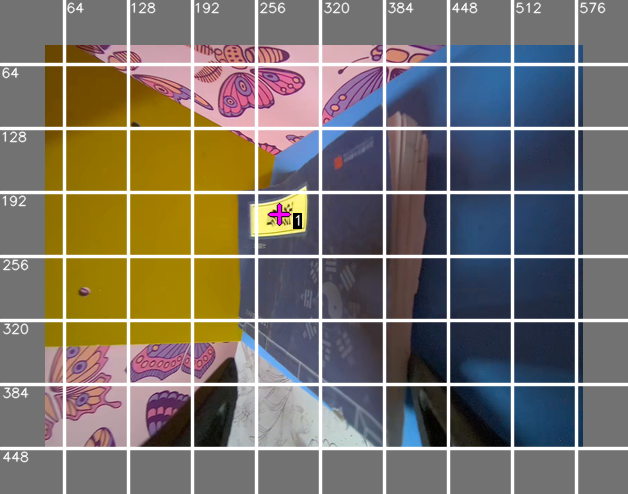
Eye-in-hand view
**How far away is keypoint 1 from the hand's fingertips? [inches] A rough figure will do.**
5 inches

